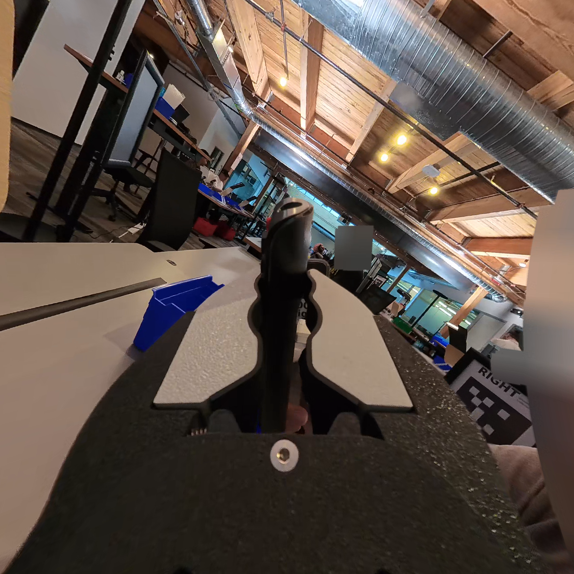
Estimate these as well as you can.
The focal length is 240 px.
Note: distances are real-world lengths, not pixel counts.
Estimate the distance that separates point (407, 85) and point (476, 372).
Approximately 2.49 m.

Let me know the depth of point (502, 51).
It's about 2.26 m away.

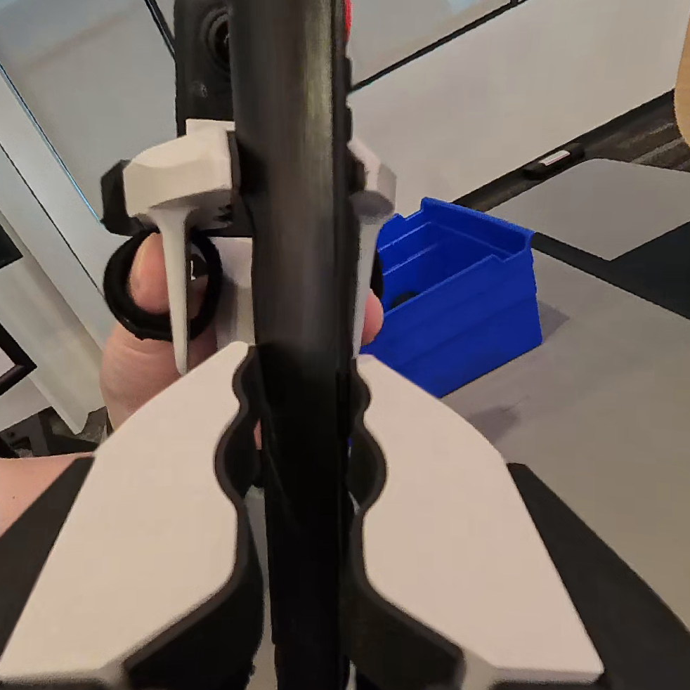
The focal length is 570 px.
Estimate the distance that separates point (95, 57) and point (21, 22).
Approximately 0.32 m.

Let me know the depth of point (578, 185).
It's about 0.77 m away.

